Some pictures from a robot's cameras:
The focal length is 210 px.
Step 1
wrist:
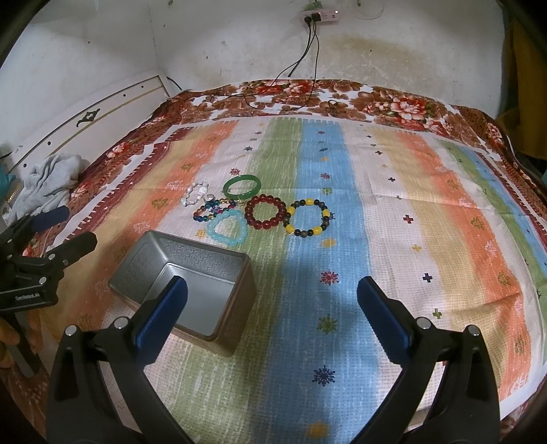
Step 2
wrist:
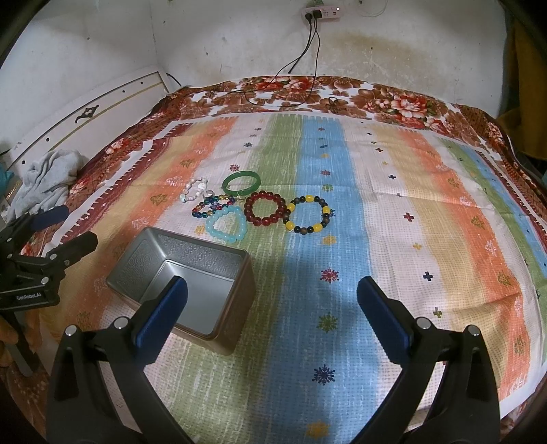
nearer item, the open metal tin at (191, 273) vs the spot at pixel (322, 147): open metal tin at (191, 273)
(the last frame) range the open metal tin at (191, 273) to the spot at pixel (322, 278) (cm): 16.7
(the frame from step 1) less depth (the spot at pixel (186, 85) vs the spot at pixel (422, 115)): spot at pixel (422, 115)
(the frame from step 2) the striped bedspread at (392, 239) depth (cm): 28.0
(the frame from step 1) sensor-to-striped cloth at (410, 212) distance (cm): 31.8
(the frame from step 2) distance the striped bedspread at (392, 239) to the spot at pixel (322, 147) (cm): 29.6
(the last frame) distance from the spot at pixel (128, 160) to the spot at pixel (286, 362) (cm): 70.2
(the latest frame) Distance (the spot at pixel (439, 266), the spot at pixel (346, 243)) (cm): 15.2
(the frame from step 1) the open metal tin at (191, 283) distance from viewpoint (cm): 25.1
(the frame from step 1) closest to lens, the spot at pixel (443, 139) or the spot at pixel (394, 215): spot at pixel (394, 215)
